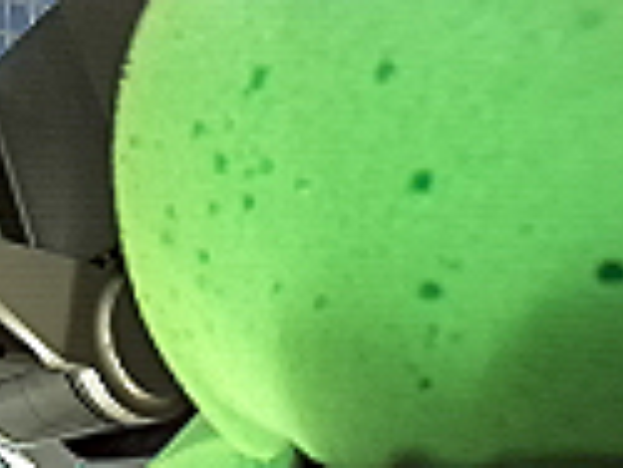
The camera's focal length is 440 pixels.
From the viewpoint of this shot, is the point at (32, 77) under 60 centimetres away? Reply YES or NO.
YES

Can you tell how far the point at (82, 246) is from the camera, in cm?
39.7 centimetres

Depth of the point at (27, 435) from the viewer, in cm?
30.2 centimetres

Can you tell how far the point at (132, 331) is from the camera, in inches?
11.1 inches

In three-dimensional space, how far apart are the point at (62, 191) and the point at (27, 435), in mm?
213 millimetres

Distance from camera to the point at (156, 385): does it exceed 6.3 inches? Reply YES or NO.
YES

